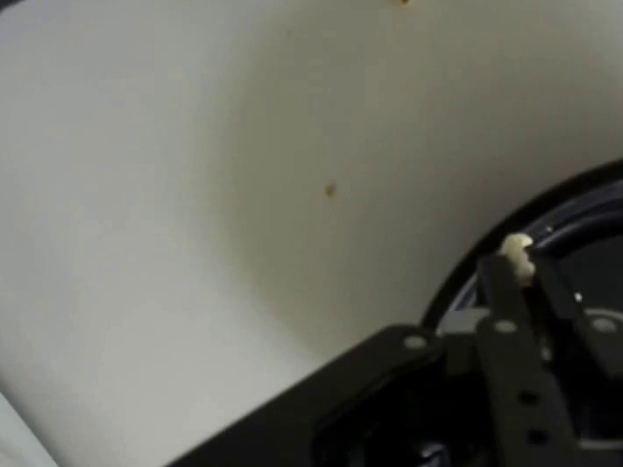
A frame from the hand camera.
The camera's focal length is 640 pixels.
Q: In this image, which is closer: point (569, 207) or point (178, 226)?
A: point (569, 207)
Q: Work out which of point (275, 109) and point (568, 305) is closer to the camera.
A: point (568, 305)
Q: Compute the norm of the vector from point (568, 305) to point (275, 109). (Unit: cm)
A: 14.1 centimeters
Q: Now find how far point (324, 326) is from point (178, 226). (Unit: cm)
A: 6.9 centimeters
